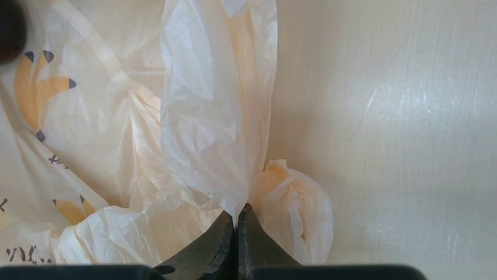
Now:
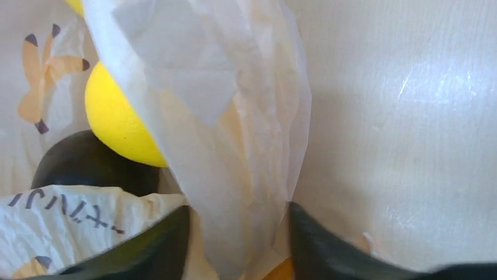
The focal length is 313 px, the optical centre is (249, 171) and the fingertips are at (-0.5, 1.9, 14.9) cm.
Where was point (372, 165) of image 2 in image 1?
[344, 175]
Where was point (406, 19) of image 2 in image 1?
[369, 45]
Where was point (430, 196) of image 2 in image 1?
[396, 203]
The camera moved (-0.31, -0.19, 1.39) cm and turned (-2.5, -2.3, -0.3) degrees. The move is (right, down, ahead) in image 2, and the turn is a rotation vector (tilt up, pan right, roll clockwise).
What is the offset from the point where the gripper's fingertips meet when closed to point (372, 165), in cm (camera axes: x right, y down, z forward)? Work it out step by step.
Match in image 1: (344, 175)
Lens distortion: small, but the point shifts too little to triangulate reliably
Estimated depth ~ 16.5 cm
Right of the camera = (x - centre x) * depth / focal length = (372 - 249) * 16.5 / 313 = 6.5 cm
Down from the camera = (y - centre y) * depth / focal length = (165 - 171) * 16.5 / 313 = -0.3 cm
Offset = (right, down, depth) - fingertips = (6.5, -0.3, 16.5) - (-0.5, 1.9, 14.9) = (7.0, -2.2, 1.6) cm
Would the fingertips close on that exact spot? no
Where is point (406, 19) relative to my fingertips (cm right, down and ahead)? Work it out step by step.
Match in image 1: (369, 45)
Lens distortion: small
Corrected for the turn = (369, 45) rotated by (2.5, 2.3, 0.3) degrees = (387, 27)
Disparity in x = 387 - 406 = -19 px
Pixels from centre = 387 - 249 = 138 px
Depth = (focal length * move right - pixels from centre * move ahead) / disparity = (313 * (-0.31) - 138 * 1.39) / (-19) = (-97.03 - 191.82) / (-19) = -288.85 / (-19) = 15.2 cm
Right of the camera = (x - centre x) * depth / focal length = (406 - 249) * 15.2 / 313 = 7.6 cm
Down from the camera = (y - centre y) * depth / focal length = (19 - 171) * 15.2 / 313 = -7.4 cm
Offset = (right, down, depth) - fingertips = (7.6, -7.4, 15.2) - (-0.5, 1.9, 14.9) = (8.1, -9.3, 0.3) cm
Would the fingertips close on that exact spot? no
